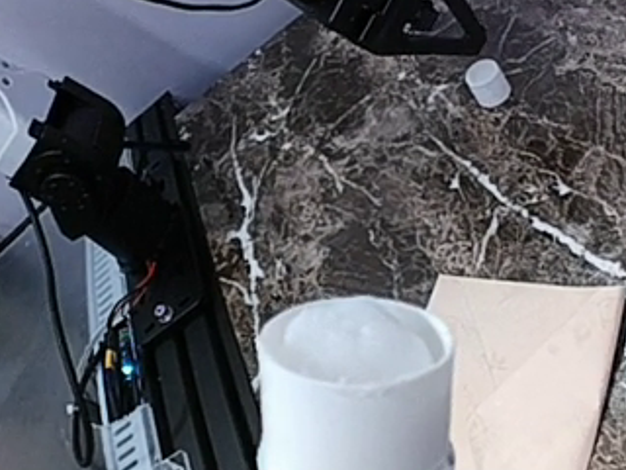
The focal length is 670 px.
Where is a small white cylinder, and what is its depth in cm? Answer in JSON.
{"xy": [355, 367], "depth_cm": 6.4}
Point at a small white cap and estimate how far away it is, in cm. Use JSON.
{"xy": [484, 79], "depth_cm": 41.7}
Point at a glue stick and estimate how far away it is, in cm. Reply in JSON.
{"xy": [355, 459], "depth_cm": 6.3}
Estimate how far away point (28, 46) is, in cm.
60.7
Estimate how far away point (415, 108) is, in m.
0.47
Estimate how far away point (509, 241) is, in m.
0.36
